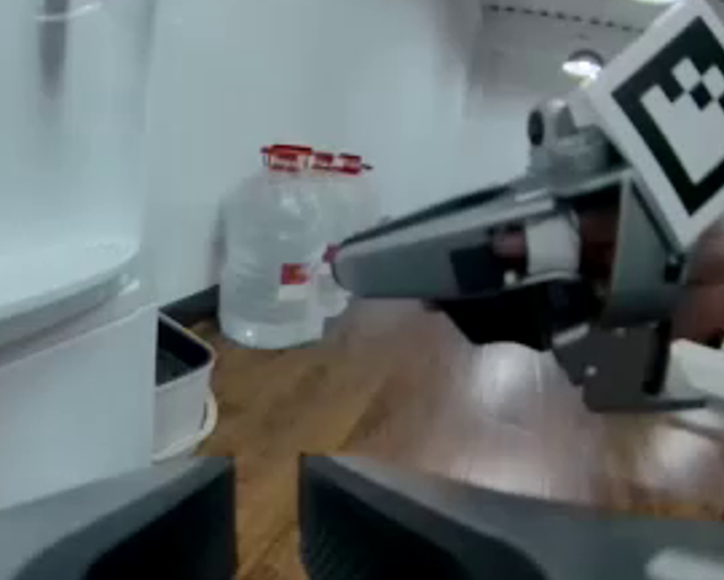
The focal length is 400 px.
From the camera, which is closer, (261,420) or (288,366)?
(261,420)

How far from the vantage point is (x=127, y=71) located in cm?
22.1

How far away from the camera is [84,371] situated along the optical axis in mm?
243

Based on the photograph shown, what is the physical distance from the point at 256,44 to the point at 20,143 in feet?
3.078

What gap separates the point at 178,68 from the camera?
2.323 ft

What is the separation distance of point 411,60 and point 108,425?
93.80 inches

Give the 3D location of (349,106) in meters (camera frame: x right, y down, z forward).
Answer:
(-0.022, -0.735, 1.551)

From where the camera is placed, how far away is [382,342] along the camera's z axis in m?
1.160

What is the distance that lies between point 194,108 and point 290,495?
79.7 centimetres

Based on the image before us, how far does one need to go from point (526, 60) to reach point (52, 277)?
5.153 m

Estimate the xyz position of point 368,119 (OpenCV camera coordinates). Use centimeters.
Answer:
(5.5, -75.8, 175.4)

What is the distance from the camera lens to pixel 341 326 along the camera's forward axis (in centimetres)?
119.1

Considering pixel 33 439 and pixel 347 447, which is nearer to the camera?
pixel 33 439

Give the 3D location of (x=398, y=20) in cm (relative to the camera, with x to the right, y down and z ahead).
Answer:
(24.7, -131.7, 181.3)

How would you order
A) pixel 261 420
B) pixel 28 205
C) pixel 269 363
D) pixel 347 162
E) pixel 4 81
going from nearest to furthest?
pixel 4 81
pixel 28 205
pixel 261 420
pixel 269 363
pixel 347 162

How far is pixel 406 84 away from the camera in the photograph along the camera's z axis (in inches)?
84.01

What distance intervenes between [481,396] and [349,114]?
3.765 ft

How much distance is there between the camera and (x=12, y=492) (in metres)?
0.196

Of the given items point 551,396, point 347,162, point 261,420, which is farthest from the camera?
point 347,162

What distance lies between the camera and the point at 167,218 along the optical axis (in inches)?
31.67

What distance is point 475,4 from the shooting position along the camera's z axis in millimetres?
3703

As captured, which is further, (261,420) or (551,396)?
(551,396)

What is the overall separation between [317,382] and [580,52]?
4.941 m
